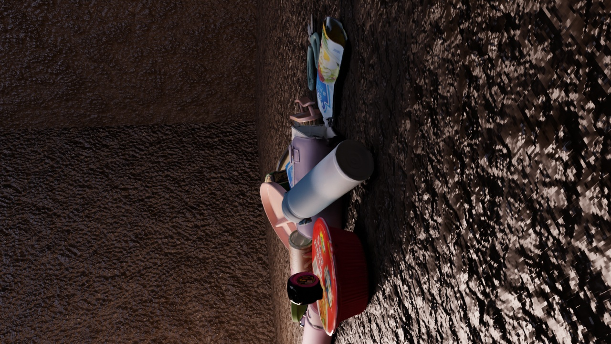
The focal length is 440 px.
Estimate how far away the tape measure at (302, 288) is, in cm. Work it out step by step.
Opposite edges: (287, 289), (322, 289)
Actual size across the view ≈ 5.9 cm
Apparent size = 322 - 287 = 35 px
Depth = focal length × actual size / apparent size = 440 × 5.9 / 35 = 74.2 cm
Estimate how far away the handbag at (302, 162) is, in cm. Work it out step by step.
Opposite edges: (304, 124), (310, 238)
Actual size across the view ≈ 22.2 cm
Apparent size = √((310 - 304)² + (238 - 124)²) = 114 px
Depth = focal length × actual size / apparent size = 440 × 22.2 / 114 = 85.7 cm
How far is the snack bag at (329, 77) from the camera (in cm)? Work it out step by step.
Opposite edges: (339, 21), (325, 125)
Actual size across the view ≈ 19.2 cm
Apparent size = √((339 - 325)² + (125 - 21)²) = 105 px
Depth = focal length × actual size / apparent size = 440 × 19.2 / 105 = 80.5 cm
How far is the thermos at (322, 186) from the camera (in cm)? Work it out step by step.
Opposite edges: (288, 220), (367, 148)
Actual size across the view ≈ 17.1 cm
Apparent size = √((367 - 288)² + (220 - 148)²) = 107 px
Depth = focal length × actual size / apparent size = 440 × 17.1 / 107 = 70.3 cm
